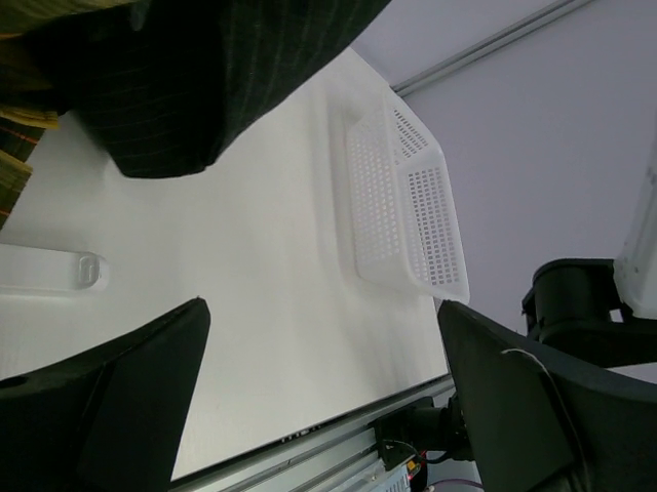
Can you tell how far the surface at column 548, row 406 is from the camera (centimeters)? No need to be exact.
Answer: 7 centimeters.
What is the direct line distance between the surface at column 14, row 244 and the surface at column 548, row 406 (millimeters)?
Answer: 327 millimeters.
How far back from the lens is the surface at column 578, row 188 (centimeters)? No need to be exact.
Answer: 80 centimeters.
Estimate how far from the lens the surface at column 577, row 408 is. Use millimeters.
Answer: 61 millimeters.
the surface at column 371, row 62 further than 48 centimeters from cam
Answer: Yes.
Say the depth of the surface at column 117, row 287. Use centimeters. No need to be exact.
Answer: 32 centimeters.
